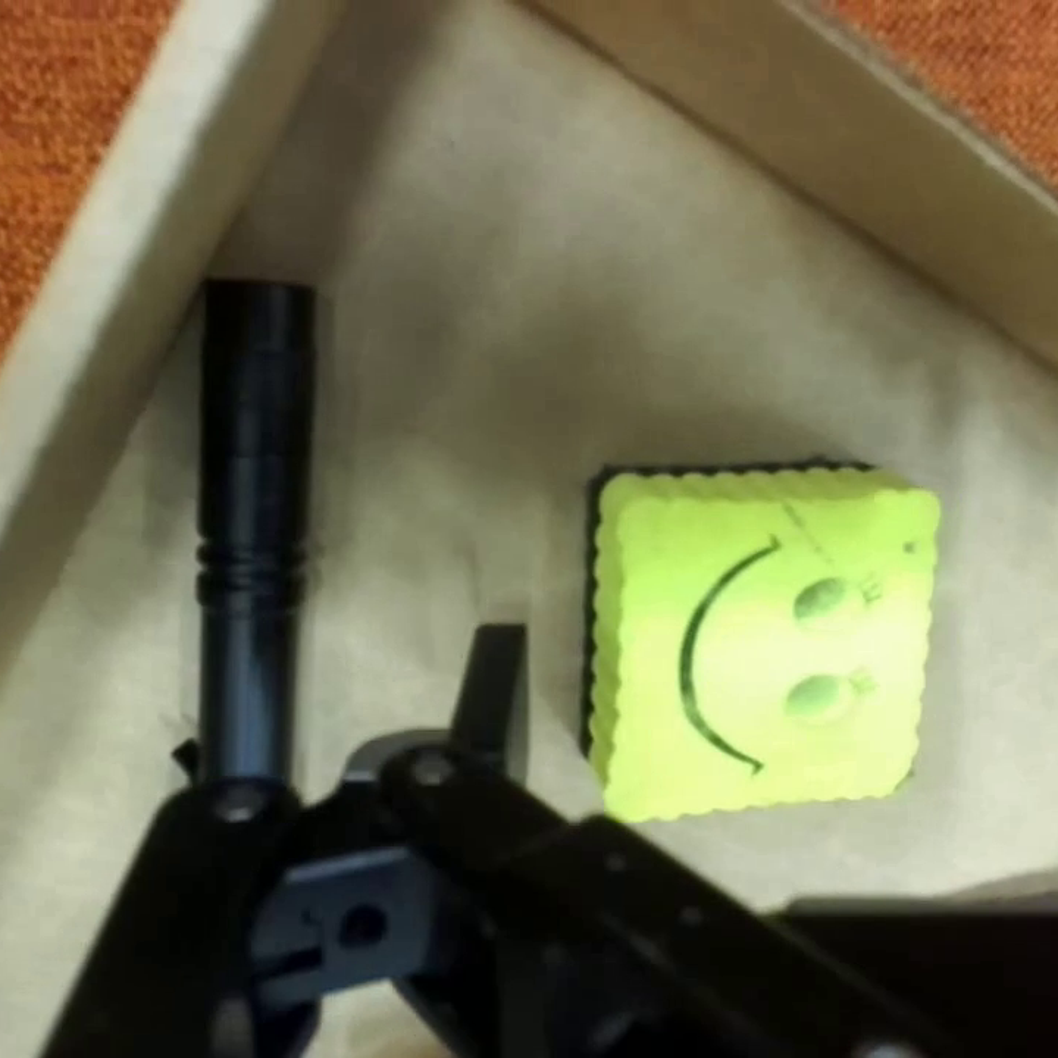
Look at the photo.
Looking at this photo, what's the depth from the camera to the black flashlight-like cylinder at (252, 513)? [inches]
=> about 6 in
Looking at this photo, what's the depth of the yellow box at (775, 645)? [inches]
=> about 6 in
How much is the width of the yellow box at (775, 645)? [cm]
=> about 5 cm
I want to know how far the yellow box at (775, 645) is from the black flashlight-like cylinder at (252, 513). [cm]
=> about 8 cm
